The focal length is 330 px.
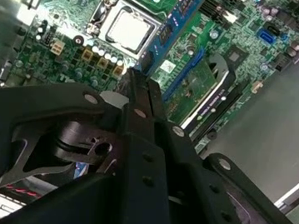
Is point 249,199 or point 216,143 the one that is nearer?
point 249,199

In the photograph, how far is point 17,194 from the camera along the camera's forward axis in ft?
0.787

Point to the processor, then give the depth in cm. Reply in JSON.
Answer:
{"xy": [129, 27], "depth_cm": 32.3}

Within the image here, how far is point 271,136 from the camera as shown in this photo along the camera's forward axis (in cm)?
32.5

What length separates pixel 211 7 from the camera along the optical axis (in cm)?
31.8

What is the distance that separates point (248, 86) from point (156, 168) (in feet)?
0.981

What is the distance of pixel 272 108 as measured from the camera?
34.2cm

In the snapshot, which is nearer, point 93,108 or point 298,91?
point 93,108

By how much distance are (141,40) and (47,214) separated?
0.279m

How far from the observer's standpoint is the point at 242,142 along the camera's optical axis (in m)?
0.360

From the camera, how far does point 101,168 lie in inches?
4.44

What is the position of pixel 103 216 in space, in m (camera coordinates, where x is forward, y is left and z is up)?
(0.077, 0.011, -0.025)

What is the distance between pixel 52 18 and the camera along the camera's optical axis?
0.320 m

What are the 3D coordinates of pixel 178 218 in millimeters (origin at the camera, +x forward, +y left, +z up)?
(92, -8, -29)

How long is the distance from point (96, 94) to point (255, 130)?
0.261 metres

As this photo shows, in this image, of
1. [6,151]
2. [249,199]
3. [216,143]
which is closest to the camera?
[6,151]

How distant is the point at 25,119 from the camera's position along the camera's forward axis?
89mm

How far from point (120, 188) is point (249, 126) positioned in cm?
30.3
